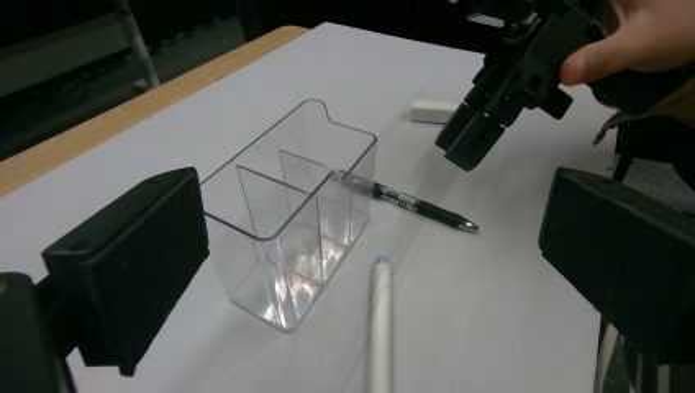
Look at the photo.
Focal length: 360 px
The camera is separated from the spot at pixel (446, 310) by 25.5 centimeters.
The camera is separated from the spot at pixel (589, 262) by 7.5 centimeters.
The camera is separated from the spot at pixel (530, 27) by 24.5 centimeters.
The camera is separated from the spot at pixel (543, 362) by 22.9 centimeters.
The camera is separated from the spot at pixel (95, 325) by 5.6 centimeters.
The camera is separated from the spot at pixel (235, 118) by 43.8 centimeters.
